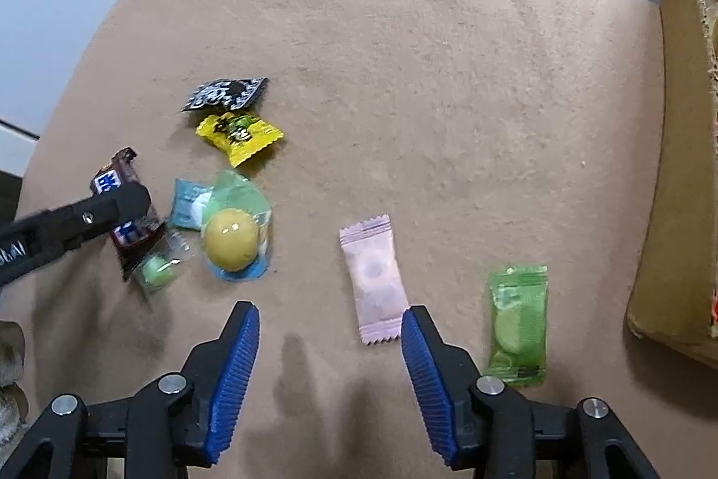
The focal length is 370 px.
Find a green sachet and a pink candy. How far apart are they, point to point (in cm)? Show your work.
Green sachet: at (518, 321), depth ≈ 12.6 cm
Pink candy: at (374, 284), depth ≈ 14.4 cm
Difference in the image plane ≈ 5.7 cm
Depth difference = 14.4 - 12.6 = 1.8 cm
Straight-line distance = √(difference in the image plane² + depth difference²) = √(5.7² + 1.8²) = 6.0 cm
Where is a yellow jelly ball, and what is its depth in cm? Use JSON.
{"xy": [233, 236], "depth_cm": 15.4}
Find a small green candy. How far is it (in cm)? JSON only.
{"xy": [158, 269], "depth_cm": 17.7}
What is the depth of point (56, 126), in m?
0.257
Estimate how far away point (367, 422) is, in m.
0.135
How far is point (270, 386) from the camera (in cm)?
15.0
